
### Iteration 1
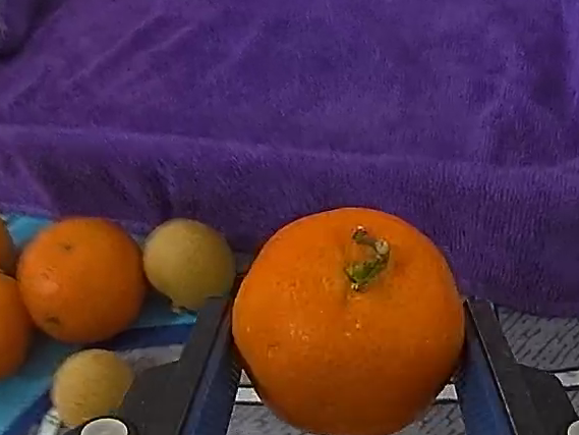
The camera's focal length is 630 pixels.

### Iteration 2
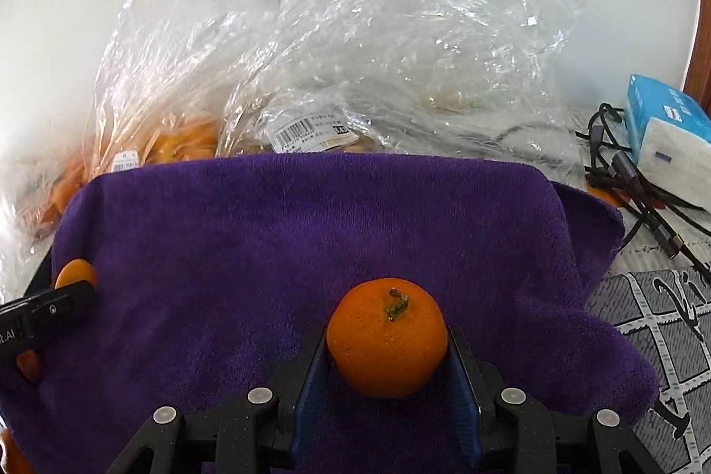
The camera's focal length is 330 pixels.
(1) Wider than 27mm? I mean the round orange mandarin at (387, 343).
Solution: yes
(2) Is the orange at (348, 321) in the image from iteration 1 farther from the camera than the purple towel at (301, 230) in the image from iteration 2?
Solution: no
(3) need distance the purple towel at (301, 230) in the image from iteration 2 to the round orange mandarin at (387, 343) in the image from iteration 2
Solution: 97mm
